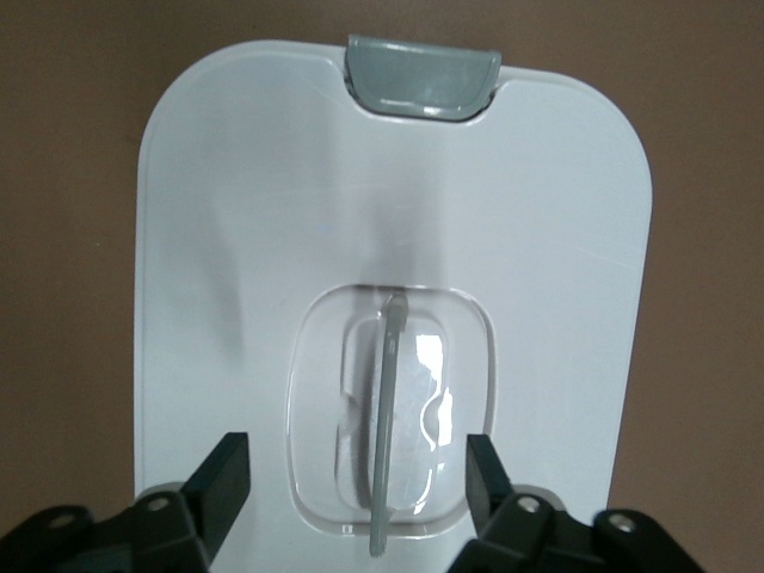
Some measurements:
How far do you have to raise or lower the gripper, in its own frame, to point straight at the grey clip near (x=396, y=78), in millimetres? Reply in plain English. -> In the end effector frame, the vertical misalignment between the approach axis and the grey clip near (x=396, y=78) is 146 millimeters up.
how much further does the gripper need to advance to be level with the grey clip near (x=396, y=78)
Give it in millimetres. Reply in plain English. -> Along the tool axis, the grey clip near (x=396, y=78) sits beyond the tool tip by 36 millimeters.
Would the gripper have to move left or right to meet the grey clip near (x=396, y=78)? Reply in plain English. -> In the photo, the grey clip near (x=396, y=78) is found to the right of the gripper.
